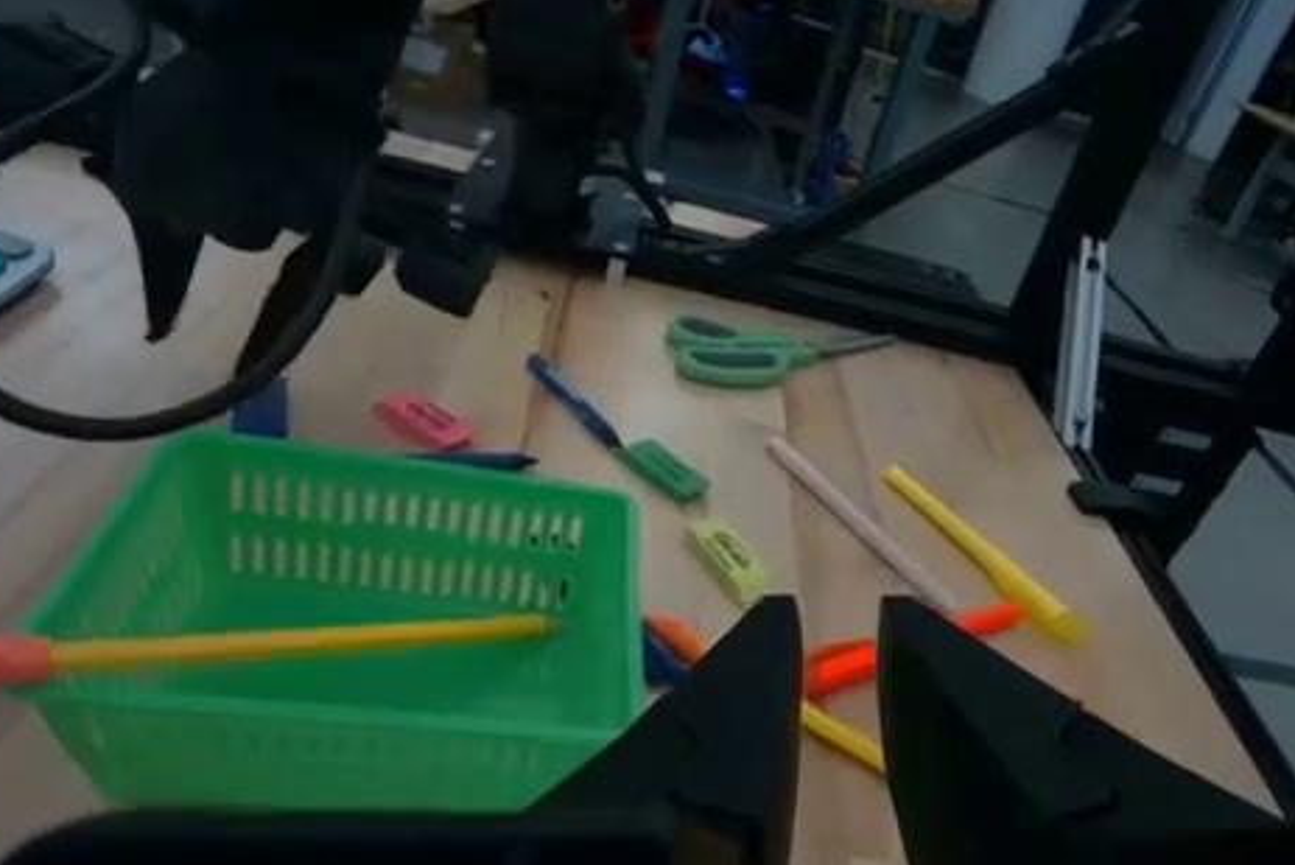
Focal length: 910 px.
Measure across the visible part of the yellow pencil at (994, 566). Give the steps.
Real size: about 13.2 cm
Opposite edges: (888, 473), (1079, 640)
Size in the image = sqrt((1079 - 888)^2 + (640 - 473)^2) = 254 px
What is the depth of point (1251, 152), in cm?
472.1
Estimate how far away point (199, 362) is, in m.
0.41
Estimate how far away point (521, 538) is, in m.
0.32
